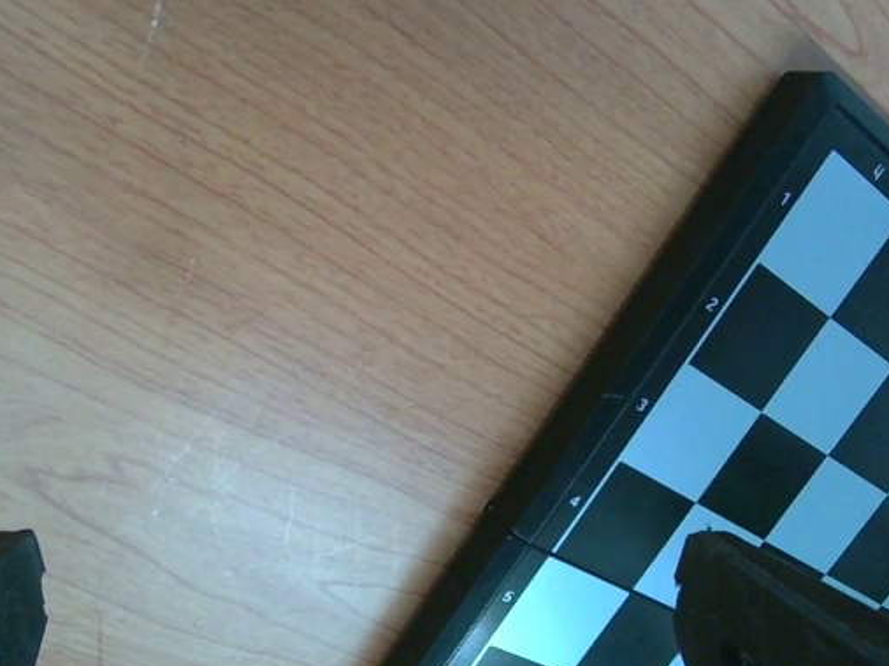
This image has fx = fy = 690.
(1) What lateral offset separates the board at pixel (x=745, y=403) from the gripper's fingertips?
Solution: right: 10.8 cm
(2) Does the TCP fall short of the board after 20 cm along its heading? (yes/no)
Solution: no
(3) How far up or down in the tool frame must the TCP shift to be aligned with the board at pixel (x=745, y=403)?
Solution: down: 2.8 cm
